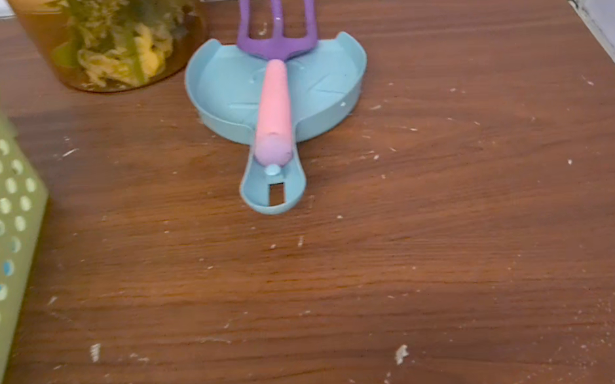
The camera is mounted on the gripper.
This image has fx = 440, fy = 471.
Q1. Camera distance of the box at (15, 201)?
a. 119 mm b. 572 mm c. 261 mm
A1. c.

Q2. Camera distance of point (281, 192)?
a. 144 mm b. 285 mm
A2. b.

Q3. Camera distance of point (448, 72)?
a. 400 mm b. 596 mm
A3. a.

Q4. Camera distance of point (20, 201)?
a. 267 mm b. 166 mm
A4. a.

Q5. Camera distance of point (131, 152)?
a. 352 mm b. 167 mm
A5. a.

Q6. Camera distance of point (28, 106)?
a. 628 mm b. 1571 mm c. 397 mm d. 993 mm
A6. c.

